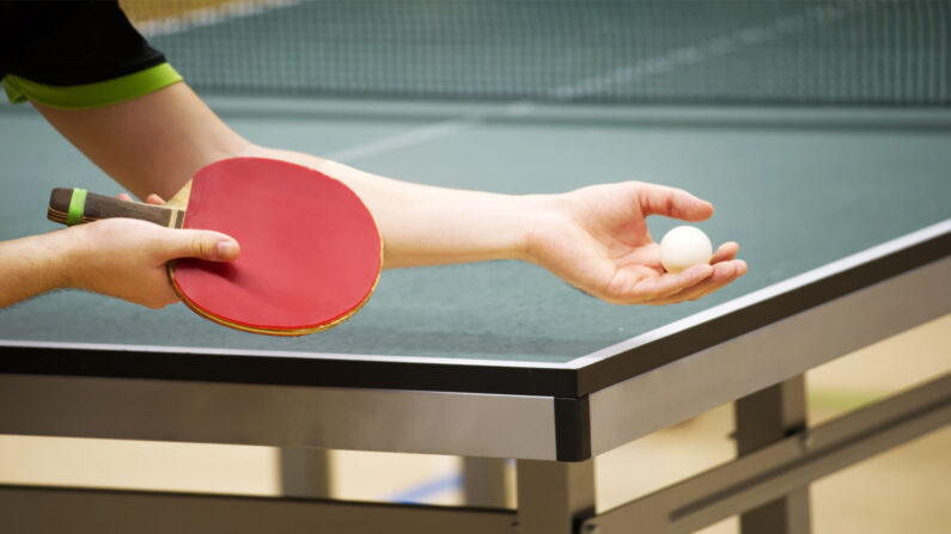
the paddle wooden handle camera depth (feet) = 5
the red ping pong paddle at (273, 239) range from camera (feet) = 5
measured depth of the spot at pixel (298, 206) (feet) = 6
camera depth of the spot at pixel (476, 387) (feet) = 5
